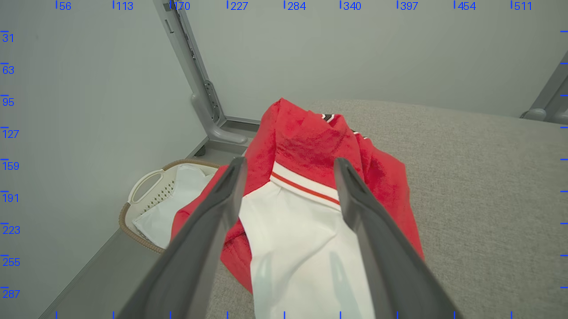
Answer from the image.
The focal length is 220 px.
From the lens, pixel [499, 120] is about 29.7 cm away.
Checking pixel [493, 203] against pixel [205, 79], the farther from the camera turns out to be pixel [205, 79].
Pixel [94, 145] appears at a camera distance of 46.8 cm.
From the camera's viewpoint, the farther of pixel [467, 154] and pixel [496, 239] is pixel [467, 154].
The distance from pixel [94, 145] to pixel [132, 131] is 8.9 cm.
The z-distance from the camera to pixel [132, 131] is 54.0 cm.
